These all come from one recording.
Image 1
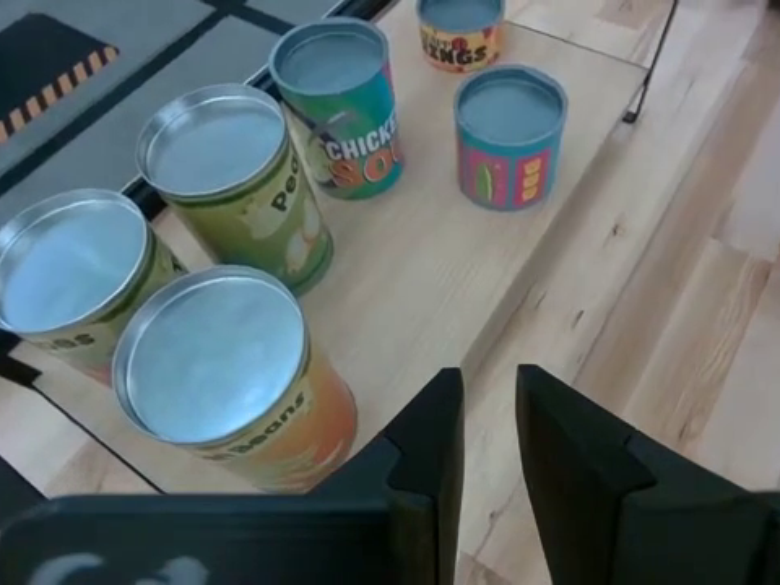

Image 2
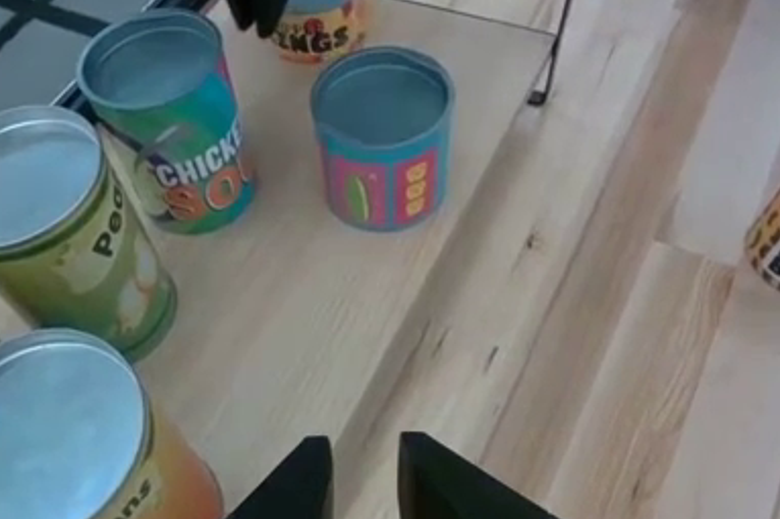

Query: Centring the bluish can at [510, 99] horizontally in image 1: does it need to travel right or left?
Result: left
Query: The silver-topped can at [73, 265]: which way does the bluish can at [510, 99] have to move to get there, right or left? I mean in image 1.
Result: left
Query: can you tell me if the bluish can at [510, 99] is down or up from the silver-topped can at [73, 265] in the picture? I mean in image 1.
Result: up
